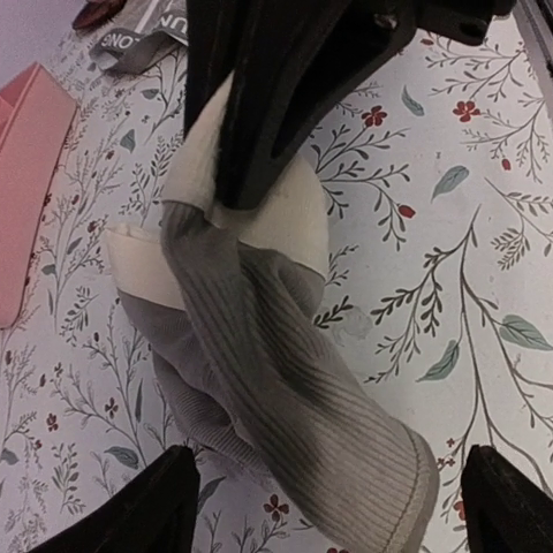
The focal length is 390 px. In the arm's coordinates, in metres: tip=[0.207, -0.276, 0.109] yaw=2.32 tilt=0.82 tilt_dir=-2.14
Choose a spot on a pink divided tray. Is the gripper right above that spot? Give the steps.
Pink divided tray: at (14, 135)
Going straight down, the gripper lands at: (331, 469)
Offset right in the image ≈ -0.342 m
Offset up in the image ≈ 0.246 m
Image right, in the arm's axes = (cos(yaw), sin(yaw)) = (cos(2.32), sin(2.32)) = (-0.681, 0.732)
Image up, in the arm's axes = (-sin(yaw), cos(yaw)) = (-0.732, -0.681)
Move = offset right * image right + offset up * image up = -0.342 * (-0.681, 0.732) + 0.246 * (-0.732, -0.681) = (0.053, -0.418) m
New position = tip + move = (0.207, -0.276) + (0.053, -0.418) = (0.260, -0.694) m
Distance to move = sqrt(0.053^2 + (-0.418)^2) = 0.421 m
Lined up (within 0.02 m)? 0.421 >= 0.02, so no
